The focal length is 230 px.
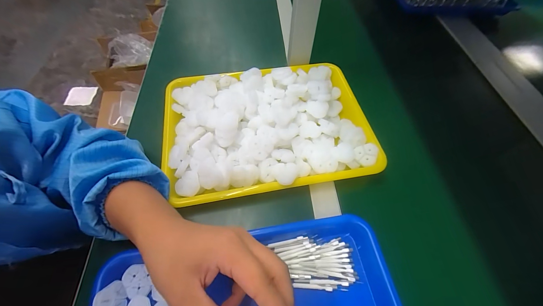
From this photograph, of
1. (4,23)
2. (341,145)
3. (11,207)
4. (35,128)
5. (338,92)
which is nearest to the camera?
(11,207)

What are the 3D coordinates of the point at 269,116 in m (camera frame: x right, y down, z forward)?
(-0.003, -0.058, 0.362)

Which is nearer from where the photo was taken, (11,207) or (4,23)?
(11,207)

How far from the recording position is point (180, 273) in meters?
0.189

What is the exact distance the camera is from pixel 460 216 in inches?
40.66

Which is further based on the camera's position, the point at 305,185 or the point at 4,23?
the point at 4,23

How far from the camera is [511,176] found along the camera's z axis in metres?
0.938

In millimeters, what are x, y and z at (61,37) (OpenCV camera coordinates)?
(-1348, -740, 1463)

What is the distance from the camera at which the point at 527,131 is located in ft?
2.708

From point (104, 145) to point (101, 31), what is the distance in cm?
168.1

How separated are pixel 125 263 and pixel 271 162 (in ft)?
0.721

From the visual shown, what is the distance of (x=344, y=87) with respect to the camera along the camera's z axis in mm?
440

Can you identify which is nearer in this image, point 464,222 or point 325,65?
point 325,65

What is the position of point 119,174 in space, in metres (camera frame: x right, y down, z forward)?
(-0.170, 0.024, 0.255)

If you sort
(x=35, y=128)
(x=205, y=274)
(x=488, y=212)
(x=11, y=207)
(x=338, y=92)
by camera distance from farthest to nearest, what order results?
(x=488, y=212), (x=338, y=92), (x=35, y=128), (x=11, y=207), (x=205, y=274)

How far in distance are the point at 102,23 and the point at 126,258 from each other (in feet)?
5.981

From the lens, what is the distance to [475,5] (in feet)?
2.109

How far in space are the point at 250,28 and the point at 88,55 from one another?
3.204ft

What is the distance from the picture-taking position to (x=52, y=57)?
1.287 meters

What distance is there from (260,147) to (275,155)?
0.084 ft

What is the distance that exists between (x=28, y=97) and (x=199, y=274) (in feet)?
1.007

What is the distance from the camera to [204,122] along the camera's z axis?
36.2 centimetres

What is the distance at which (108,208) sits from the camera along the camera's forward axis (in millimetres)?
247
